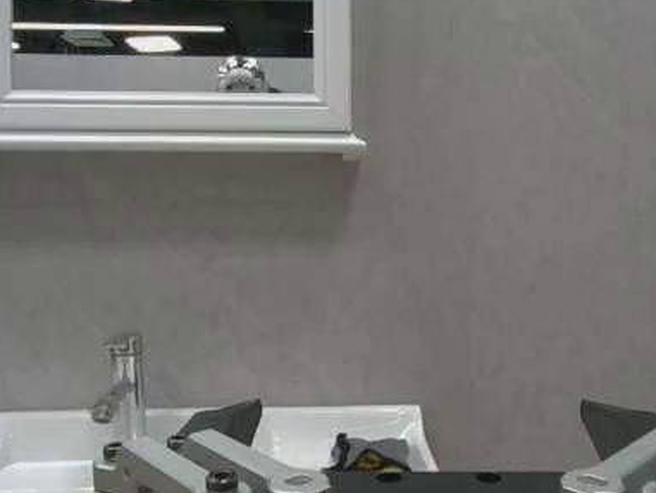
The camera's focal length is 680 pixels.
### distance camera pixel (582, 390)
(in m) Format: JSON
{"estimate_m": 0.974}

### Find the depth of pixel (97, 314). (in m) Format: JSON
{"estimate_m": 0.976}

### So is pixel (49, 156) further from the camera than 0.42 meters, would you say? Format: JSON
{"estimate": true}

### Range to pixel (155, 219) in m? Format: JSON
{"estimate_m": 0.972}

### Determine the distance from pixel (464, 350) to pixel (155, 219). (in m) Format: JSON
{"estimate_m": 0.483}

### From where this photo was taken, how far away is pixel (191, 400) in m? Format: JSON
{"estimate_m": 0.978}

